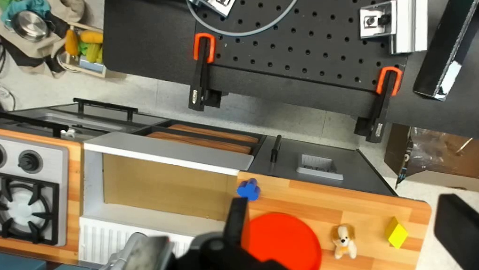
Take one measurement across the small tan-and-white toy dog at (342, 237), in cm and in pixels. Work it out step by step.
Real size ≈ 5.5 cm
Edge pixels: (341, 225), (345, 253)
Size in the image = √((345 - 341)² + (253 - 225)²) = 28 px
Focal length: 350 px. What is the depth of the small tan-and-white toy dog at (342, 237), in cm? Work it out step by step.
Distance from the camera = focal length × real size / size in the image = 350 × 5.5 / 28 = 68.8 cm
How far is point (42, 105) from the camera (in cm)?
137.4
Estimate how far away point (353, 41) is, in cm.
51.1
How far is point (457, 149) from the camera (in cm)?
120.3
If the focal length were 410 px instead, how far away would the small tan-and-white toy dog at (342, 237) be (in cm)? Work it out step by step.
Distance from the camera = focal length × real size / size in the image = 410 × 5.5 / 28 = 80.5 cm
